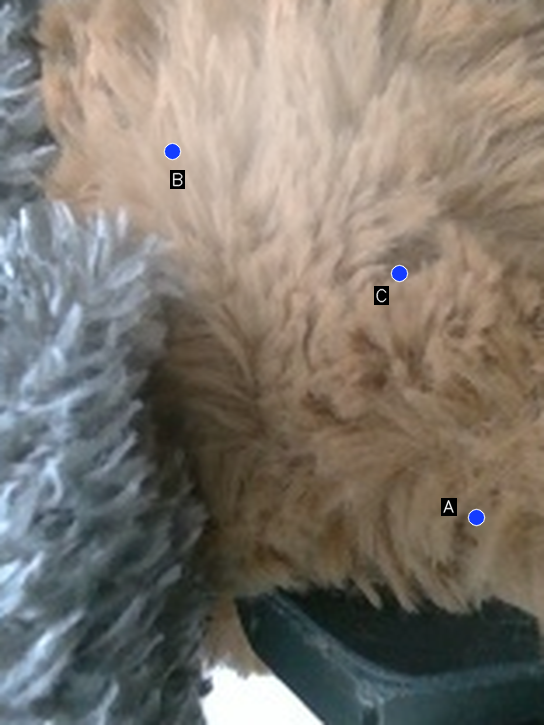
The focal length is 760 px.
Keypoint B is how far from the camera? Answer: 0.077 m.
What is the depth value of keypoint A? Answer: 0.075 m.
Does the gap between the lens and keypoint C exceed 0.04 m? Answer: Yes.
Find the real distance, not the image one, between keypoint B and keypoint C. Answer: 0.026 m.
